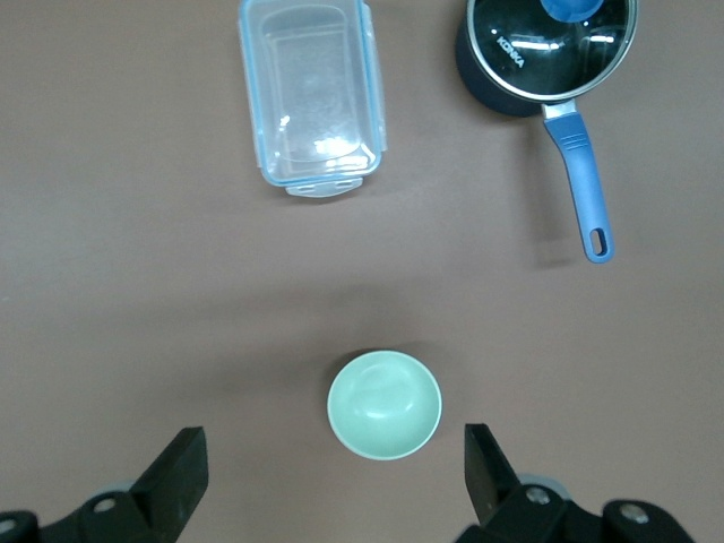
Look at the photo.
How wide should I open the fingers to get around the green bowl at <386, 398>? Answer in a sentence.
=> The real width of the green bowl at <386, 398> is roughly 13.3 centimetres.
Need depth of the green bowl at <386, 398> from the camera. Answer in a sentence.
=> Measured from the camera, the green bowl at <386, 398> is 55.5 centimetres away.
